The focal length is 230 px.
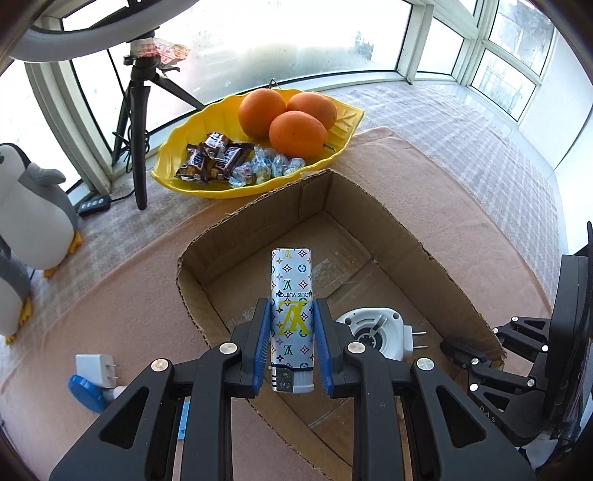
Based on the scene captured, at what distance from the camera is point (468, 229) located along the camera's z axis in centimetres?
25.9

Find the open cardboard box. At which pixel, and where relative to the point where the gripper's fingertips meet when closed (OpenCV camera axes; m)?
[408,237], offset (0.099, -0.042, 0.045)

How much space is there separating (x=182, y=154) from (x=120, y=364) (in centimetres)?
26.9

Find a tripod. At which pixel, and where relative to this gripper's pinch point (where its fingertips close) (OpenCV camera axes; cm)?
(137, 122), offset (-17.7, -17.7, 5.8)

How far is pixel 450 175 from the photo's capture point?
1.023 ft

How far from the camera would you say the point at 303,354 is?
0.346 ft

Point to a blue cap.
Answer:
(85, 392)

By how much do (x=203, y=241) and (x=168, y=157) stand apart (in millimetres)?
162

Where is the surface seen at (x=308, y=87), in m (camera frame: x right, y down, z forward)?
(0.036, -0.349, 0.412)

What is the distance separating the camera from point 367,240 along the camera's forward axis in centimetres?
22.1

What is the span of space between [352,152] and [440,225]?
16.7 cm

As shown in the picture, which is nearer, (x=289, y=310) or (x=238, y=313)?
(x=289, y=310)

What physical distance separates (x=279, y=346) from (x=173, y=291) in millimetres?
151

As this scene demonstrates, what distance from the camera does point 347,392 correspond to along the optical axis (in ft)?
0.219

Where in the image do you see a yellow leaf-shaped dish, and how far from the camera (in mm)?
(165, 168), 232 mm

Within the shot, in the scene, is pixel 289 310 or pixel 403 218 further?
pixel 403 218

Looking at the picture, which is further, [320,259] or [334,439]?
[320,259]

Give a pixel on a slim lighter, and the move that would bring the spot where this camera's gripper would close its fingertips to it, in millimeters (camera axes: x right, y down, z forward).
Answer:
(292, 315), offset (0, 0, -18)

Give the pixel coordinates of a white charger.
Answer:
(96, 370)

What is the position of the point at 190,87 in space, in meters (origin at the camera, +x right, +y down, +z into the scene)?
(-0.172, -0.268, 0.288)

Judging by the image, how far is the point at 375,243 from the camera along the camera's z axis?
8.38 inches

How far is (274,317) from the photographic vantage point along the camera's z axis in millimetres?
112

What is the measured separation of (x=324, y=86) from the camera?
0.426 m
